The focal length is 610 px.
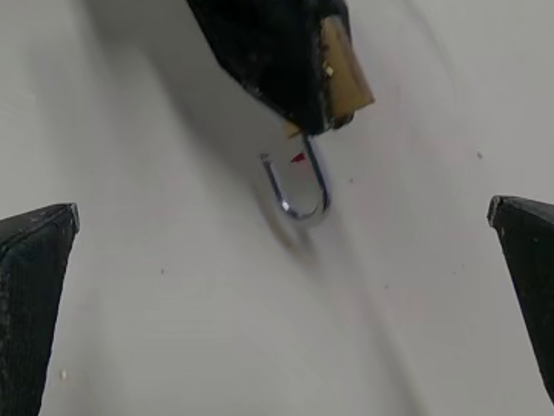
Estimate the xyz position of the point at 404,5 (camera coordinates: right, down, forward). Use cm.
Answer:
(5.5, -8.8, 26.2)

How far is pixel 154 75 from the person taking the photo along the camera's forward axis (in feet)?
0.664

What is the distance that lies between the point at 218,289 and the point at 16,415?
0.324 ft

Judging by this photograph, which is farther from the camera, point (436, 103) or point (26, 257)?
point (436, 103)

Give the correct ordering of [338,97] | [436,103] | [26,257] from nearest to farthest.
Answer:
1. [26,257]
2. [338,97]
3. [436,103]

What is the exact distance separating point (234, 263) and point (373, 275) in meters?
0.044

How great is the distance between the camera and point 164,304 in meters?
0.165

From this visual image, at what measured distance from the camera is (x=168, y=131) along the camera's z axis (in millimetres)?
194

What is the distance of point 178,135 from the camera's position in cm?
19.4

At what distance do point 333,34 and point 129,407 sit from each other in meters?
0.103

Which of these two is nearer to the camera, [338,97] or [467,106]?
[338,97]

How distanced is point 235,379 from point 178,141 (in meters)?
0.076

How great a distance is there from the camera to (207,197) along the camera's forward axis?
0.187 m

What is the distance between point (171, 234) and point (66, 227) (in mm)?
81

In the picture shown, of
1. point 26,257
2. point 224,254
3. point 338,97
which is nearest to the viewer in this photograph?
point 26,257

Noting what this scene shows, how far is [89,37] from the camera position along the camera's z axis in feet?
0.659

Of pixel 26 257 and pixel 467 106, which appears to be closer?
pixel 26 257

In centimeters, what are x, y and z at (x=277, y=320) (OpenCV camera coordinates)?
(0.0, 3.2, 17.5)

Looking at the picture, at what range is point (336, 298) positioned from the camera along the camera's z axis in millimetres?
184

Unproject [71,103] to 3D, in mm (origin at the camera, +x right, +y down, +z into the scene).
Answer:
(-66, -33, 188)

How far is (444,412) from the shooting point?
0.177 meters

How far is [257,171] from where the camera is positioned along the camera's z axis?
0.196 metres

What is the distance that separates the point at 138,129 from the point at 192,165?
0.021m
